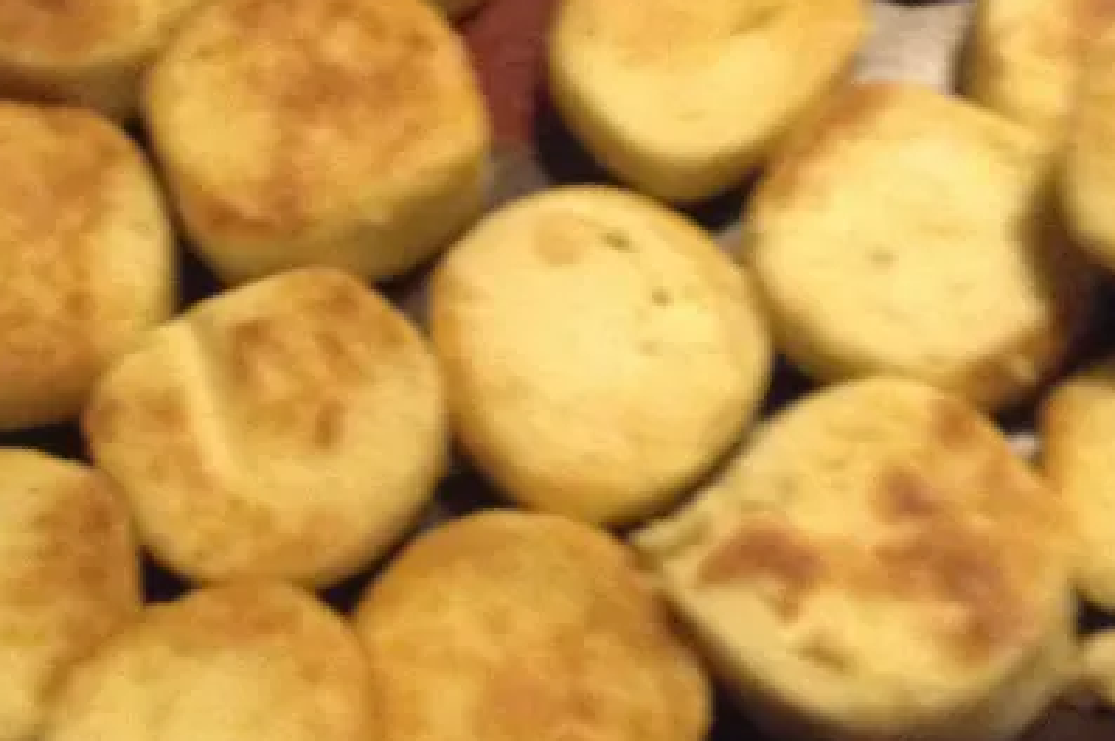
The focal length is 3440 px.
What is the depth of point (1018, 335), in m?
0.419
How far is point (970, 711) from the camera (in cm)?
38.4
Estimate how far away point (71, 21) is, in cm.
44.9
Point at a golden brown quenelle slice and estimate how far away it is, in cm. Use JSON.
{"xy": [877, 582], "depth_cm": 38.8}
